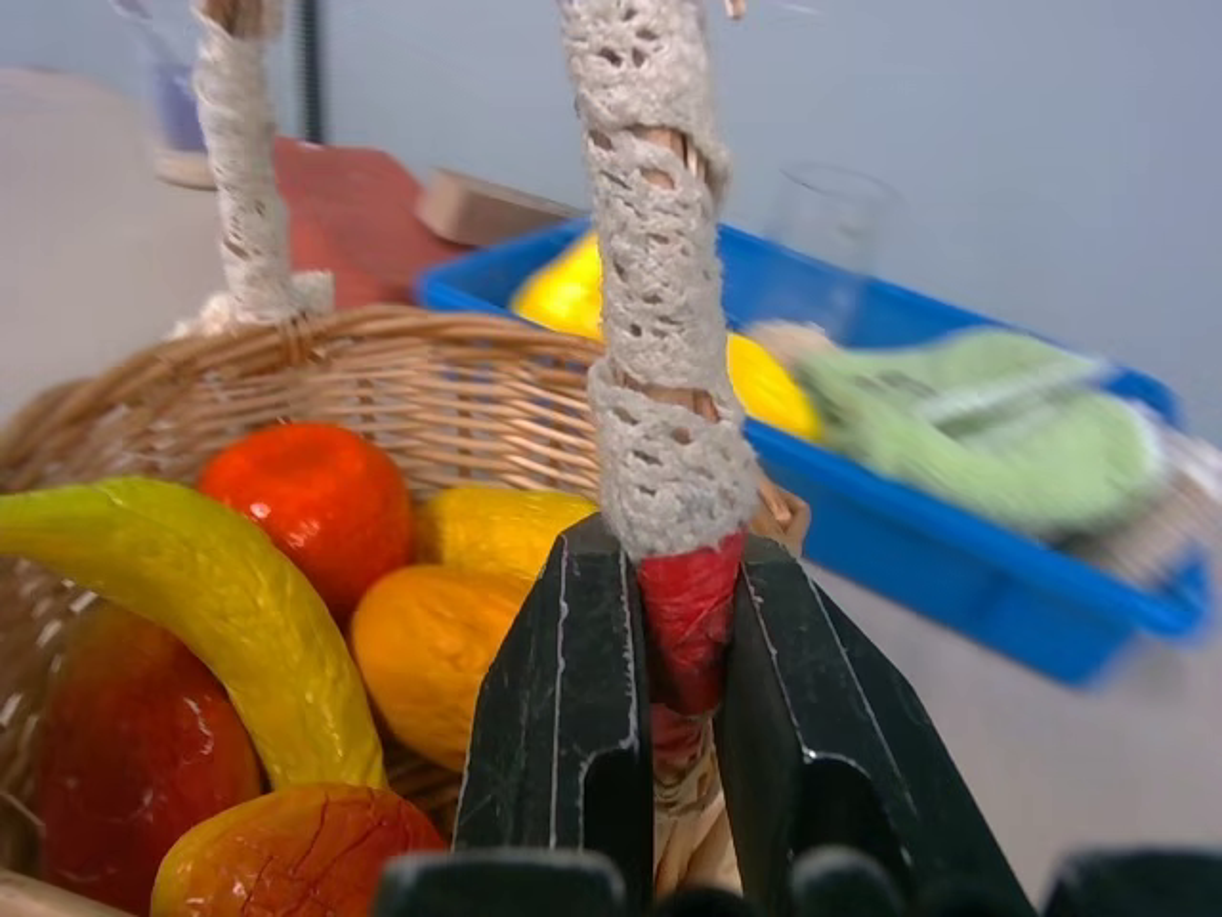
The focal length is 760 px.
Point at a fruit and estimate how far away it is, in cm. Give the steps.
Location: (302, 849)
Edge pixels: (170, 851), (417, 851)
Size in pixels = 417 - 170 = 247 px
Real size ≈ 3.9 cm
Depth = focal length × real size / size in pixels = 760 × 3.9 / 247 = 12.0 cm
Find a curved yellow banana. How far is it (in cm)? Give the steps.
Location: (159, 549)
Edge pixels: (67, 487), (381, 755)
Size in pixels = √((381 - 67)² + (755 - 487)²) = 413 px
Real size ≈ 8.7 cm
Depth = focal length × real size / size in pixels = 760 × 8.7 / 413 = 16.0 cm
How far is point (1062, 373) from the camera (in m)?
0.33
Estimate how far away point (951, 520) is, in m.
0.29
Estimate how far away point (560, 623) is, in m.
0.07
